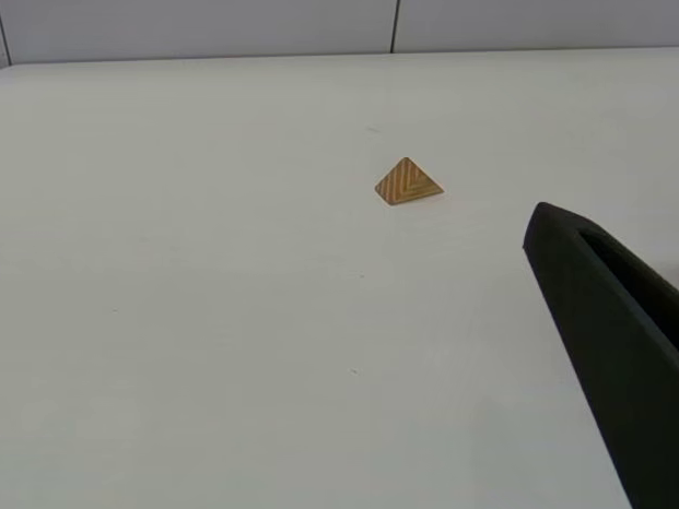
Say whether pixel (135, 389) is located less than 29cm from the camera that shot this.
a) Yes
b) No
b

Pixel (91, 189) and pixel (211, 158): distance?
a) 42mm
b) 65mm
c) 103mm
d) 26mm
c

